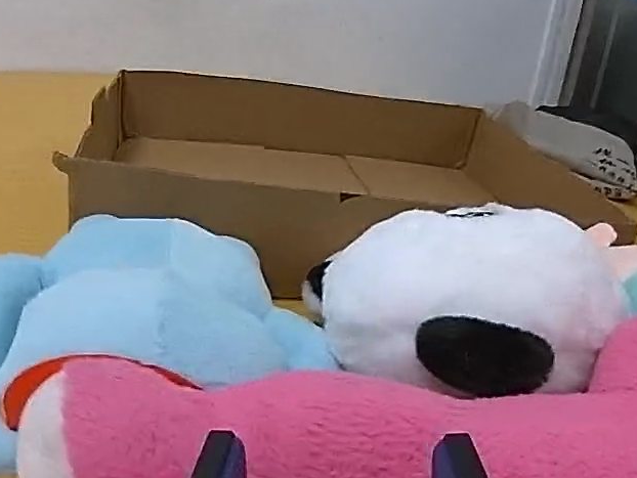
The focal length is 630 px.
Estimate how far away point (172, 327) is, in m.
0.225
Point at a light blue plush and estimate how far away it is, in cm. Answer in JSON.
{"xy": [178, 296], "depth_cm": 23.9}
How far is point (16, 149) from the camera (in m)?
0.623
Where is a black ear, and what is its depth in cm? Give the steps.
Location: (474, 356)
Edge pixels: (415, 343), (549, 374)
Apparent span = sqrt((549 - 415)^2 + (374 - 343)^2) = 138 px
Real span: about 5.6 cm
Depth = focal length * real span / apparent span = 630 * 5.6 / 138 = 25.6 cm
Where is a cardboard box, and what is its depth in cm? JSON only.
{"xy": [218, 139], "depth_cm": 70.1}
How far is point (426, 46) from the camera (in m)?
1.155
